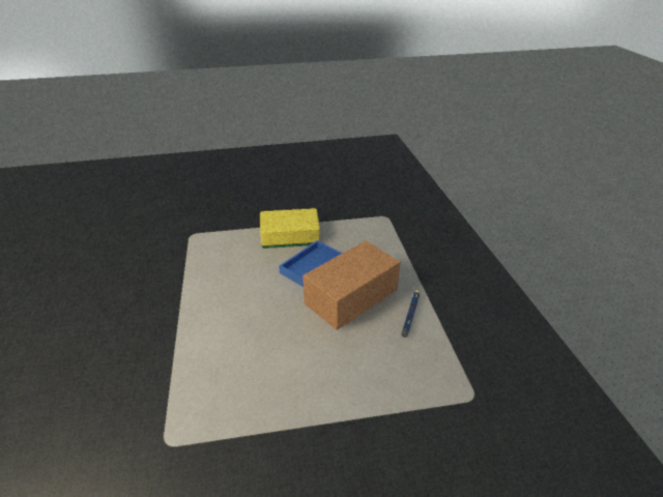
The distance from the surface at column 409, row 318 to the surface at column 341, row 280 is 11.8 cm.
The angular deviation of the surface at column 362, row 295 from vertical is 0 degrees.
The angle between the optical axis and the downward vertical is 53 degrees.
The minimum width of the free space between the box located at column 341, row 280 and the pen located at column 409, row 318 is 2.8 cm.
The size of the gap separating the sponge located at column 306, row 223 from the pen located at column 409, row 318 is 20.6 cm.
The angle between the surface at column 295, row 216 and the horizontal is 0 degrees.
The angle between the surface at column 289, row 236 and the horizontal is 89 degrees.
